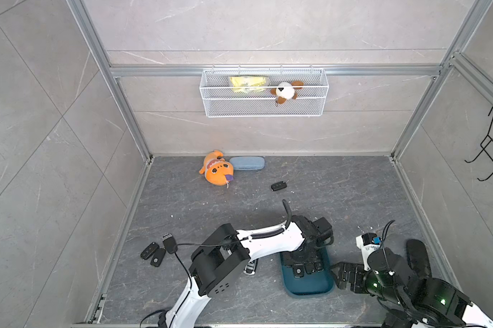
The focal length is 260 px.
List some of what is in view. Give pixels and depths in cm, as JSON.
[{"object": "orange plush toy", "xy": [218, 171], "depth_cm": 106.4}, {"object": "black key", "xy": [281, 185], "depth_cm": 110.5}, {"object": "black oblong object", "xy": [417, 255], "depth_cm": 88.0}]
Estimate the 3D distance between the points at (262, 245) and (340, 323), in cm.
44.7
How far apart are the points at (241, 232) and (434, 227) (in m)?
0.883
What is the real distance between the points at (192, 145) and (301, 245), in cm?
79.2
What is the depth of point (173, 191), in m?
1.102
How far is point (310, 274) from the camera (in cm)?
86.6
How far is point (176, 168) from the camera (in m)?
1.190
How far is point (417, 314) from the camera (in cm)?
50.0
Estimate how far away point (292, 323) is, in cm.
78.7
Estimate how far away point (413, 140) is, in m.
1.178
